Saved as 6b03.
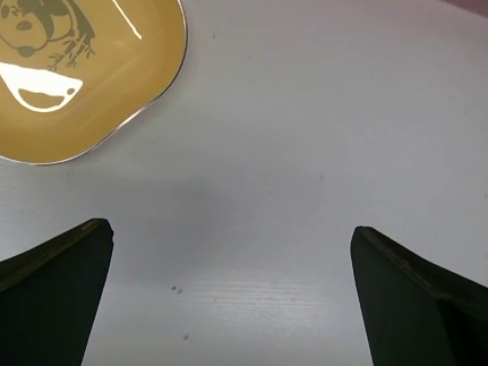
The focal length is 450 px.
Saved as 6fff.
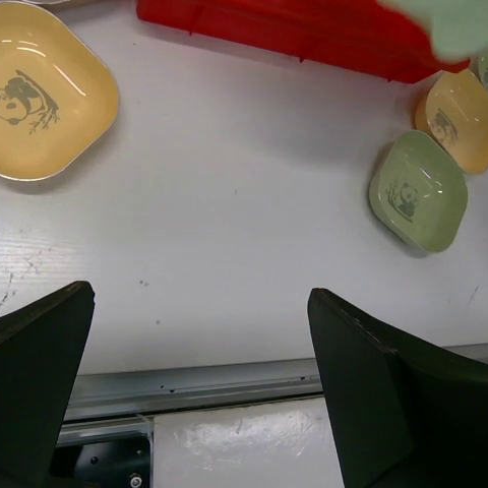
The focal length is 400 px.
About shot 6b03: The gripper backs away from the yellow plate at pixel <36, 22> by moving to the right.
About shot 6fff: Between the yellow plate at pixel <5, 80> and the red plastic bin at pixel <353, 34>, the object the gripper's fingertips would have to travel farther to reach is the red plastic bin.
